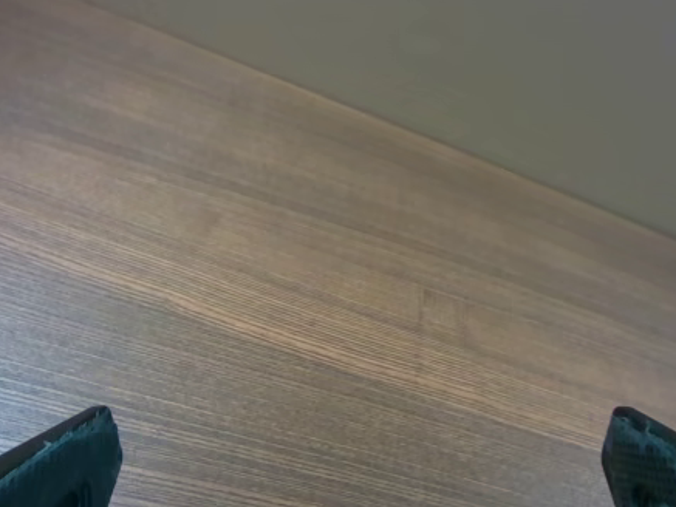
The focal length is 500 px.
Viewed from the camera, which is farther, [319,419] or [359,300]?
[359,300]

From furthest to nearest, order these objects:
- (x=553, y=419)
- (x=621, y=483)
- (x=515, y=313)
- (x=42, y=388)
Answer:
(x=515, y=313) → (x=553, y=419) → (x=42, y=388) → (x=621, y=483)

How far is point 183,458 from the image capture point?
23.9 centimetres

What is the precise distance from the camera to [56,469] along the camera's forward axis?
7.9cm

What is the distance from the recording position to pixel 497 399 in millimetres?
329

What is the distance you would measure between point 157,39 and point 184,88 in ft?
0.37

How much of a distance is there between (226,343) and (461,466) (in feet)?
0.50

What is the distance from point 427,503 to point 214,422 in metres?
0.12

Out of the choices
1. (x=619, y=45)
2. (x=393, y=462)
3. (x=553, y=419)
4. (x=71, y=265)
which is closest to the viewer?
(x=393, y=462)

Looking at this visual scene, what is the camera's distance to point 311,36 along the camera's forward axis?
1.846ft

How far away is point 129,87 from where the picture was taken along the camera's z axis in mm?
473

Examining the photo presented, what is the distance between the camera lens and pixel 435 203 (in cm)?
49.9

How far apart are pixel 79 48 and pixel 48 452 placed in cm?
52.3

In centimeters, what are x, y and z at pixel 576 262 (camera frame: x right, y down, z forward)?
(24.7, 0.9, 50.5)

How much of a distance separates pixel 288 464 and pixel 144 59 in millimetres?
445

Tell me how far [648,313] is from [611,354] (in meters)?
0.11

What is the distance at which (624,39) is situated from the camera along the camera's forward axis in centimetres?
50.6

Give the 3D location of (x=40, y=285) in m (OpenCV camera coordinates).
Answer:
(-0.163, 0.017, 0.284)

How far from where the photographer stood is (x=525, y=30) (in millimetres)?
518

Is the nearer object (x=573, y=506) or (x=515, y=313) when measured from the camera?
(x=573, y=506)

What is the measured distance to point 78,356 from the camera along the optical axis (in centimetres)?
26.0

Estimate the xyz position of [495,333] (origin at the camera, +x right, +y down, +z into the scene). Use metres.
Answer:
(0.122, 0.061, 0.381)

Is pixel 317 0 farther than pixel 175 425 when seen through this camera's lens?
Yes
